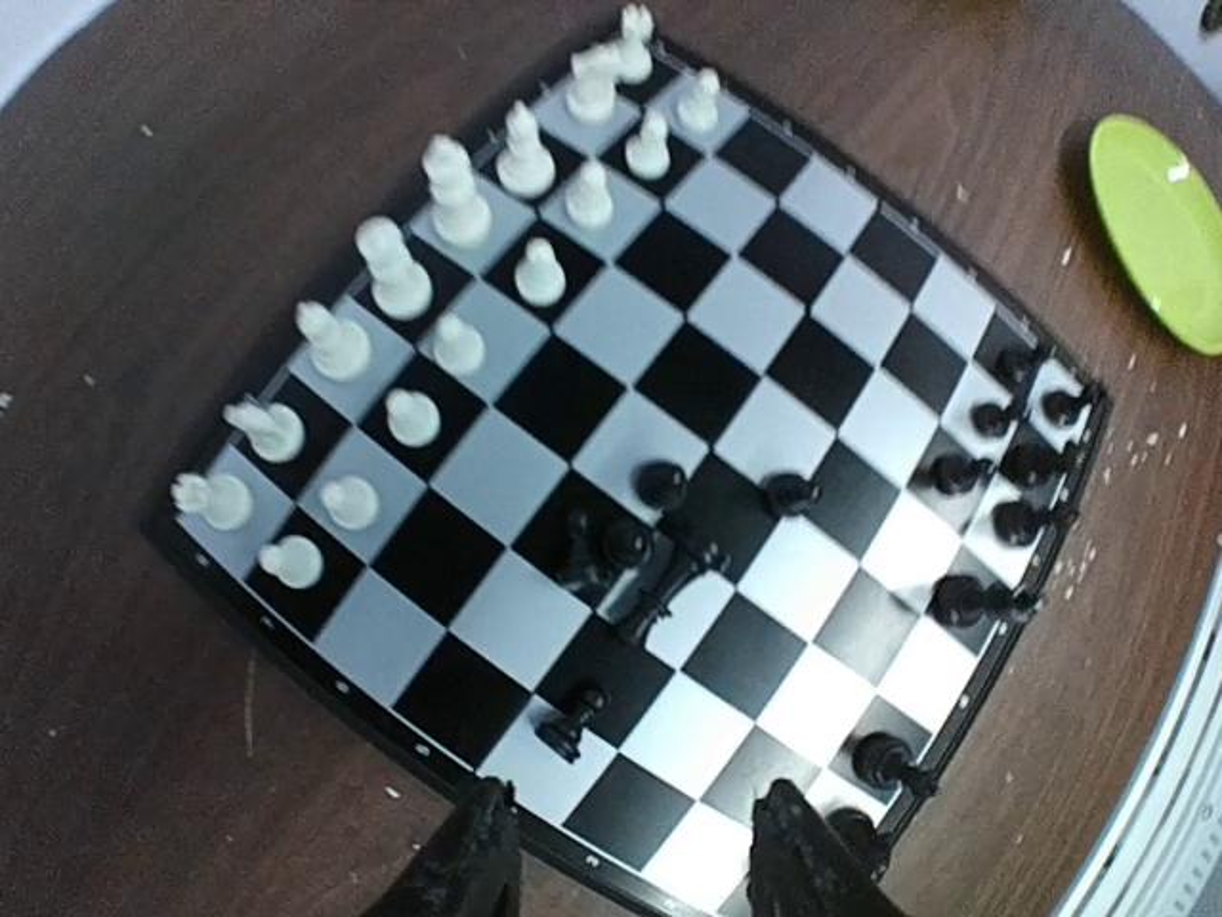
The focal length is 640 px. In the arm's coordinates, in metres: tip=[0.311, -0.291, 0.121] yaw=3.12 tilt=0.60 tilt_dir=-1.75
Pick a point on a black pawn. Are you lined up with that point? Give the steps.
Black pawn: pixel (562, 730)
Where the gripper would land if lowered vertically: (600, 707)
Gap right in the picture ≈ -0.011 m
Gap up in the picture ≈ -0.006 m
Picture right, in the arm's axes = (cos(yaw), sin(yaw)) = (cos(3.12), sin(3.12)) = (-1.000, 0.022)
Picture up, in the arm's axes = (-sin(yaw), cos(yaw)) = (-0.022, -1.000)
Move = gap right × picture right + gap up × picture up = -0.011 × (-1.000, 0.022) + (-0.006) × (-0.022, -1.000) = (0.011, 0.006) m
Target = tip + move = (0.311, -0.291) + (0.011, 0.006) = (0.322, -0.285) m
Length of the move = √(0.011² + 0.006²) = 0.013 m
Lined up (within 0.02 m)? 0.013 < 0.02, so yes
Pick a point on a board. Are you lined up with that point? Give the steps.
Board: pixel (766, 316)
Where the gripper would land if lowered vertically: (600, 707)
Gap right in the picture ≈ 0.056 m
Gap up in the picture ≈ 0.128 m
Picture right, in the arm's axes = (cos(yaw), sin(yaw)) = (cos(3.12), sin(3.12)) = (-1.000, 0.022)
Picture up, in the arm's axes = (-sin(yaw), cos(yaw)) = (-0.022, -1.000)
Move = gap right × picture right + gap up × picture up = 0.056 × (-1.000, 0.022) + 0.128 × (-0.022, -1.000) = (-0.059, -0.127) m
Target = tip + move = (0.311, -0.291) + (-0.059, -0.127) = (0.252, -0.418) m
Length of the move = √((-0.059)² + (-0.127)²) = 0.140 m
Lined up (within 0.02 m)? 0.140 ≥ 0.02, so no
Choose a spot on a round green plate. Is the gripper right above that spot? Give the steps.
Round green plate: pixel (1159, 211)
Where the gripper would land if lowered vertically: (600, 707)
Gap right in the picture ≈ 0.334 m
Gap up in the picture ≈ 0.246 m
Picture right, in the arm's axes = (cos(yaw), sin(yaw)) = (cos(3.12), sin(3.12)) = (-1.000, 0.022)
Picture up, in the arm's axes = (-sin(yaw), cos(yaw)) = (-0.022, -1.000)
Move = gap right × picture right + gap up × picture up = 0.334 × (-1.000, 0.022) + 0.246 × (-0.022, -1.000) = (-0.339, -0.239) m
Target = tip + move = (0.311, -0.291) + (-0.339, -0.239) = (-0.028, -0.530) m
Length of the move = √((-0.339)² + (-0.239)²) = 0.415 m
Lined up (within 0.02 m)? 0.415 ≥ 0.02, so no
